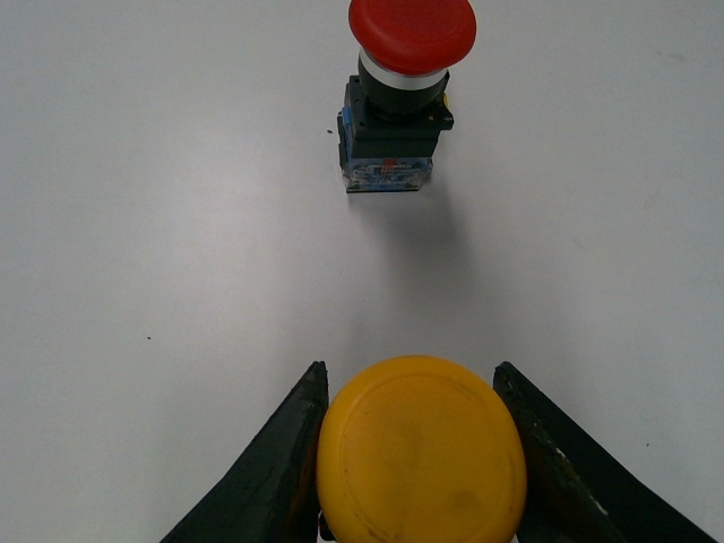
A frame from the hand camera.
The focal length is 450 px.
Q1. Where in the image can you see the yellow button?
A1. (421, 453)

